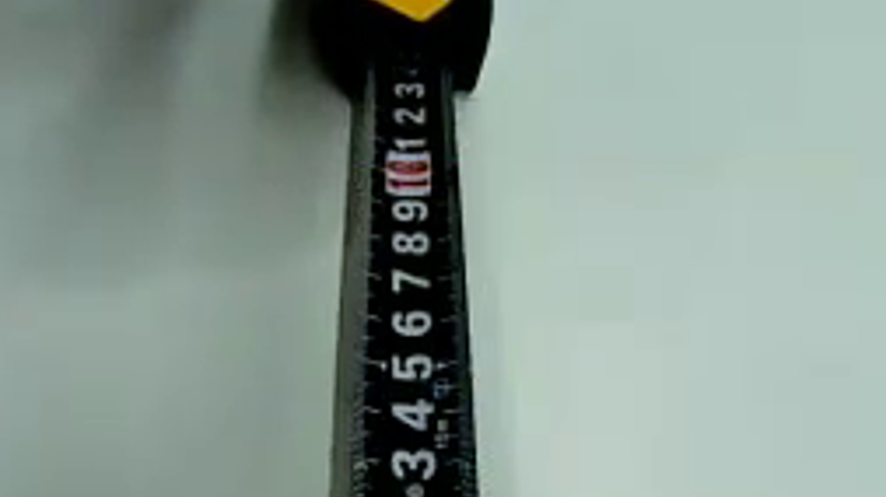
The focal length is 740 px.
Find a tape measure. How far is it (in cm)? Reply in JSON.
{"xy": [404, 320], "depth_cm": 13.9}
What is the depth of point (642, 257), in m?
0.18
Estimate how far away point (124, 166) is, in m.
0.20
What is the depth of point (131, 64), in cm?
22.8
